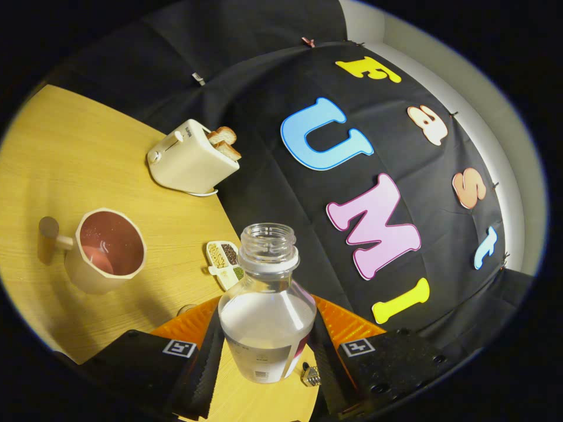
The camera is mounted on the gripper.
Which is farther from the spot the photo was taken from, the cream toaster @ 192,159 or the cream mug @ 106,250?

cream toaster

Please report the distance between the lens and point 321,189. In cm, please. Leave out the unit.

64.1

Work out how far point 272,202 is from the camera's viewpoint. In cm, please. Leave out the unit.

65.7

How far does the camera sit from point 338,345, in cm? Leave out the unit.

6.8

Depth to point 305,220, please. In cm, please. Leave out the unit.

64.0

